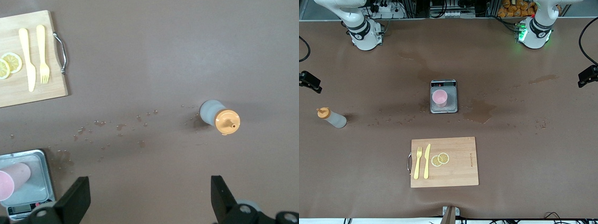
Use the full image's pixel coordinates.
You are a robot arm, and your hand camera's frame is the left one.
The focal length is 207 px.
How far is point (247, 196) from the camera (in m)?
0.621
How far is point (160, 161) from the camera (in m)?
0.615
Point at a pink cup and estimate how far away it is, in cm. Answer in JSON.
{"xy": [6, 179], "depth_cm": 49.3}
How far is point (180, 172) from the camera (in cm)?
61.7
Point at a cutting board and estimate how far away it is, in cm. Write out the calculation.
Pixel: (28, 84)
Endpoints: (15, 16), (30, 101)
Size in the image = sqrt((30 - 15)**2 + (101 - 16)**2) = 86 px
True size ~ 23.9 cm
Distance = focal length * true size / size in the image = 207 * 23.9 / 86 = 57.5 cm
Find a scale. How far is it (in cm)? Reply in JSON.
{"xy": [38, 188], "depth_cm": 59.1}
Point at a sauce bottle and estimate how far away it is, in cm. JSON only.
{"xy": [220, 116], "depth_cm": 43.4}
